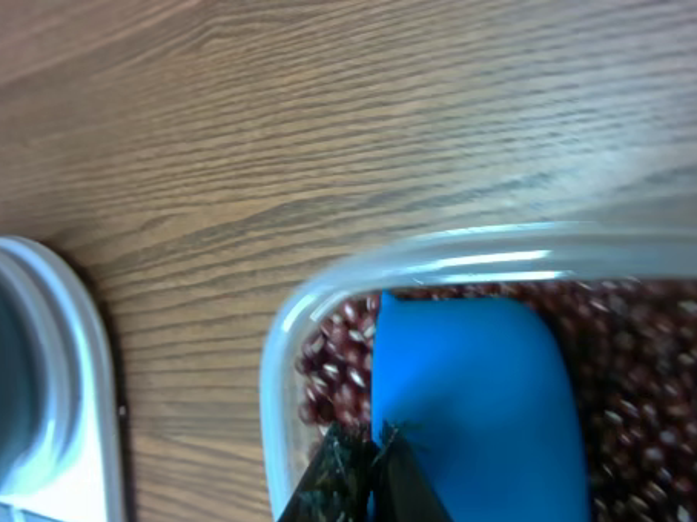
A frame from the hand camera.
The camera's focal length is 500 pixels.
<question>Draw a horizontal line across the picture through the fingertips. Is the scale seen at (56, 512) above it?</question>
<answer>No.</answer>
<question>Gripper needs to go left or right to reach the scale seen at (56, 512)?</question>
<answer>In the photo, the scale is found to the left of the gripper.</answer>
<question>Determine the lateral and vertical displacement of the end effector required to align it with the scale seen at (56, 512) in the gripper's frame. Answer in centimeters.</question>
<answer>To center the scale seen at (56, 512) on the tool axis, the gripper moves 18.5 cm left and 17.0 cm down.</answer>
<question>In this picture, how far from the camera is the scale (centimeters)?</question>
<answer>In camera coordinates, the scale has a depth of 28.3 cm.</answer>
